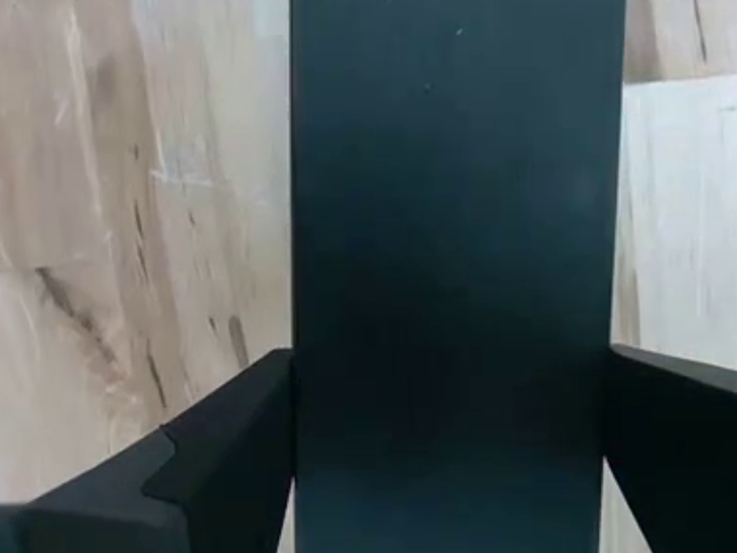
- What's the z-distance of pixel (736, 340) from the camera?
(A) 6.5 inches (B) 4.2 inches (C) 1.7 inches (D) 2.7 inches
- (A) 6.5 inches
- Length of the straight line joining pixel (324, 237) and pixel (528, 292)?
(A) 2.5 inches (B) 1.2 inches
- (B) 1.2 inches
- How far is pixel (396, 175) from where the picture was taken?
(A) 3.6 inches (B) 0.9 inches (C) 7.0 inches (D) 1.8 inches
- (A) 3.6 inches
- Camera-to-pixel (324, 237) range?
(A) 3.6 inches (B) 6.3 inches
- (A) 3.6 inches
- I'd like to know the distance between pixel (278, 196) and pixel (163, 295).
(A) 0.4 inches (B) 1.6 inches (C) 0.8 inches (D) 0.2 inches
- (B) 1.6 inches
- Is pixel (163, 295) more than 3 inches from where the picture was taken?
(A) Yes (B) No
- (A) Yes
